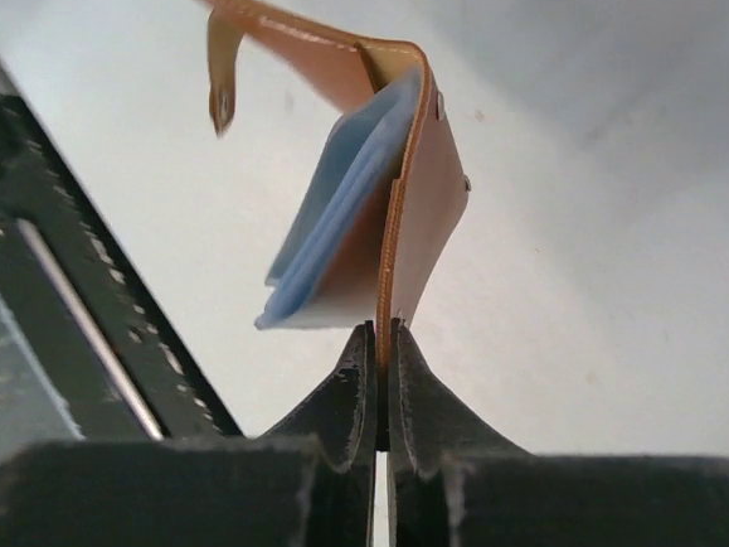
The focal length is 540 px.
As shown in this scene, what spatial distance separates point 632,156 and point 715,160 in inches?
1.37

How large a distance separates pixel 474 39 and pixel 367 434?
0.249 meters

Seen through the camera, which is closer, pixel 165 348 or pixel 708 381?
pixel 708 381

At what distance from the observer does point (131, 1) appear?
36.7 centimetres

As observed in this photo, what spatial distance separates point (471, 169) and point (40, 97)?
0.337 meters

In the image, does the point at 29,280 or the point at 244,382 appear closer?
the point at 244,382

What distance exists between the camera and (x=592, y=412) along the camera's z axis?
0.889ft

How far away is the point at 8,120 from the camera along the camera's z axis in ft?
1.401

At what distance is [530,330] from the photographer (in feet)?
0.917

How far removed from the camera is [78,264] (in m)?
0.416

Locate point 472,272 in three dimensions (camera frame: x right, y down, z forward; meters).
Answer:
(0.058, 0.000, 0.289)

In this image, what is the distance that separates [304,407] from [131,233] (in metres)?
0.343

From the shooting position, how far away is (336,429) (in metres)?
0.079

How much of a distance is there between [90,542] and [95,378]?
436mm

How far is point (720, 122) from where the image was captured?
233mm

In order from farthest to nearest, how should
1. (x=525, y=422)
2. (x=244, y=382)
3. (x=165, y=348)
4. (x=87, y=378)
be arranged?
1. (x=87, y=378)
2. (x=165, y=348)
3. (x=244, y=382)
4. (x=525, y=422)

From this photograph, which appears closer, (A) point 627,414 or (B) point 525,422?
(A) point 627,414

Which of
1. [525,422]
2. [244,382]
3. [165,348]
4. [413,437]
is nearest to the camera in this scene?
[413,437]

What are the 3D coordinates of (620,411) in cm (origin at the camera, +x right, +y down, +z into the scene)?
(12.8, 6.9, 26.5)

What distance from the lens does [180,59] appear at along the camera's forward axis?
1.167 ft

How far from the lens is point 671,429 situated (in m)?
0.256

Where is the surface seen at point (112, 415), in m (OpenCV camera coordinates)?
(-0.189, 0.107, 0.415)

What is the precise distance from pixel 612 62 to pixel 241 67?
213 mm
